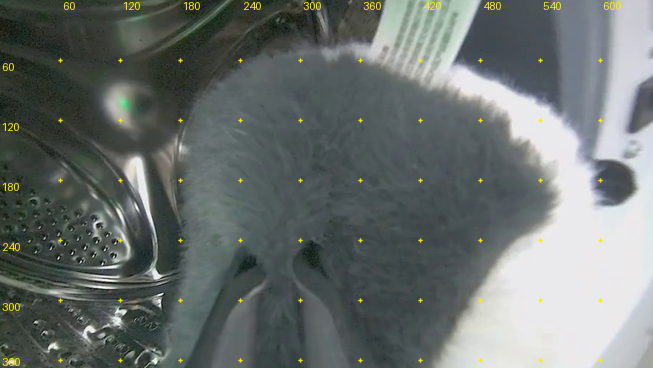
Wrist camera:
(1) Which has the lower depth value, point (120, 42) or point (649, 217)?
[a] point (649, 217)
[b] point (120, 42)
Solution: a
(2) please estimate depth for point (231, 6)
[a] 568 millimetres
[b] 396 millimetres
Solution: b
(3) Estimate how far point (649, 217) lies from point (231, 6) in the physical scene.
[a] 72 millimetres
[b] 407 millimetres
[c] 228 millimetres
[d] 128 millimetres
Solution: b
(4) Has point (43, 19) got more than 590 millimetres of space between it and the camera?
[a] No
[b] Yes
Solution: a
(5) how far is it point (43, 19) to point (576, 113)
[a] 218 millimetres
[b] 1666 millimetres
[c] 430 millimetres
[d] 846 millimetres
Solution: c
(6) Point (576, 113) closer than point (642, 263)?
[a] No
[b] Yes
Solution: b
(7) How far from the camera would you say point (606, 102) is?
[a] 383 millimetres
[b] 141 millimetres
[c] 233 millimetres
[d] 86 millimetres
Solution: b
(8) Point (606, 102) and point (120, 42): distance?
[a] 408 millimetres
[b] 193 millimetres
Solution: a
